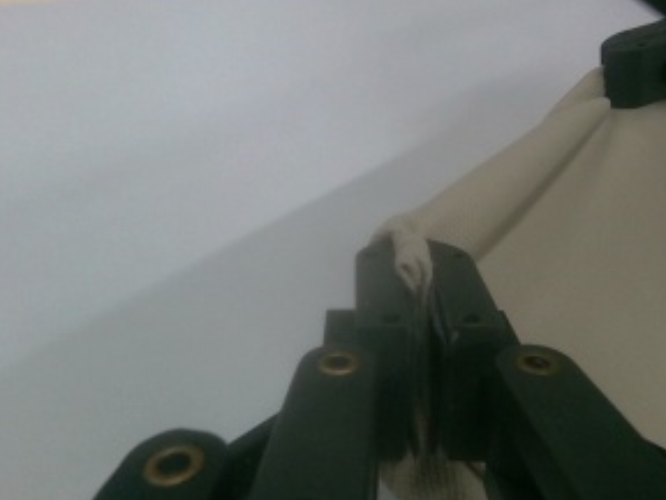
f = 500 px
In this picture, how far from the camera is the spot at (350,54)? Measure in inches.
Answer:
around 11 inches
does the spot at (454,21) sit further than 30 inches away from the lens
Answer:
nope
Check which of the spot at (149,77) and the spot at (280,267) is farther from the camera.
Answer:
the spot at (149,77)
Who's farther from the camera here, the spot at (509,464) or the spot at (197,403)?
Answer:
the spot at (197,403)
